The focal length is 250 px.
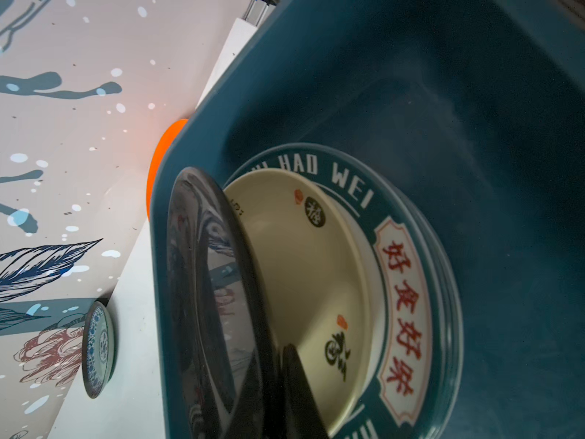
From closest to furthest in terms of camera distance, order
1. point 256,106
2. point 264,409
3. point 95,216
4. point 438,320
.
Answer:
point 264,409 → point 438,320 → point 256,106 → point 95,216

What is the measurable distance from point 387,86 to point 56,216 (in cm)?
44.2

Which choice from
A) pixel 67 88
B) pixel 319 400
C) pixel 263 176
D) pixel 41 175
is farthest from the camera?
pixel 41 175

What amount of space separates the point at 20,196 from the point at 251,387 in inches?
16.16

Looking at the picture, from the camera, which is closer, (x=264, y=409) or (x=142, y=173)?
(x=264, y=409)

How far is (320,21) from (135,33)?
24.1cm

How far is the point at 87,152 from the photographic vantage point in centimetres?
30.3

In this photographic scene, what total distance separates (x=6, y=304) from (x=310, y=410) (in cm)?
56.3

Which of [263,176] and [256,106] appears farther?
[256,106]

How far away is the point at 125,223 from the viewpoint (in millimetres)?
395

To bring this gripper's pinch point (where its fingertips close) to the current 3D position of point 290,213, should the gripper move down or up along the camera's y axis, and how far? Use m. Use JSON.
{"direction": "up", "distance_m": 0.053}

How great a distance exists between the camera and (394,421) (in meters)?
0.10

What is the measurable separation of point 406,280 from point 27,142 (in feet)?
1.32

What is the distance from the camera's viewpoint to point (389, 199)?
0.12 meters

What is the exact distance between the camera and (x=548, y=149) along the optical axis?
0.10 metres

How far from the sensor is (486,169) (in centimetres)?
13.2

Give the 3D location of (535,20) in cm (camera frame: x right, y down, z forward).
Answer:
(6.9, -5.3, 7.5)

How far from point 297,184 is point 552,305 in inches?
4.86

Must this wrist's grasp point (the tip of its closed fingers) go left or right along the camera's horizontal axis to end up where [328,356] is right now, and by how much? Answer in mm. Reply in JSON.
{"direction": "right", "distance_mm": 25}

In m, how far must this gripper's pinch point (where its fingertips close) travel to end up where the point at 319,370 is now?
0.04

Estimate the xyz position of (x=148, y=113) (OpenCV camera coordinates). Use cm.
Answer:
(-19.5, -13.4, 31.6)

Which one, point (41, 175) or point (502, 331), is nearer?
point (502, 331)

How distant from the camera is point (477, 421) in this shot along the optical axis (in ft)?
0.42

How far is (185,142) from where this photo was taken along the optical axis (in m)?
0.20

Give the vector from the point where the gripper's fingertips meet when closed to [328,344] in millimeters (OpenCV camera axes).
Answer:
(25, 9, 30)

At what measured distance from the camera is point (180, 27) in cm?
27.9

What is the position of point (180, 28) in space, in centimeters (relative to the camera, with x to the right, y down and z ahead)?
(-13.3, -21.2, 27.9)
